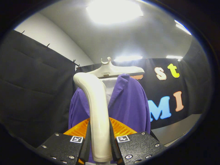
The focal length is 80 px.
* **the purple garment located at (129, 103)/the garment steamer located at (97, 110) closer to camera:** The garment steamer
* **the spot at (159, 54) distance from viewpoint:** 2394 millimeters
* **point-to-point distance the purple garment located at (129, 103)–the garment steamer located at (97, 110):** 188 millimeters
